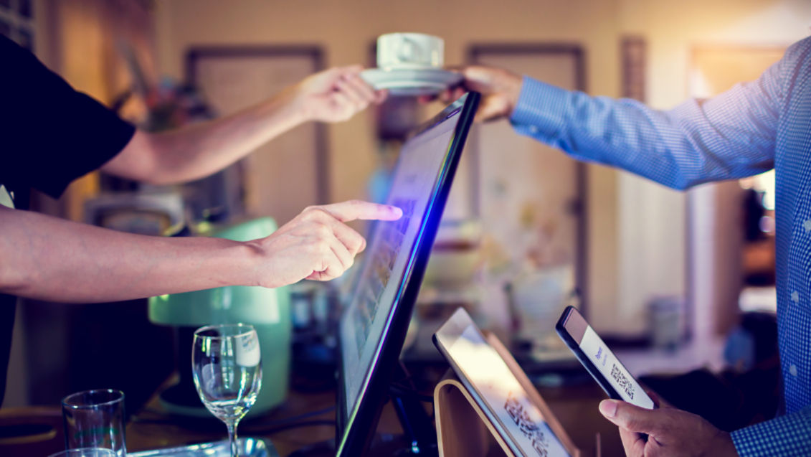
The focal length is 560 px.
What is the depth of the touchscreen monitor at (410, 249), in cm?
48.9
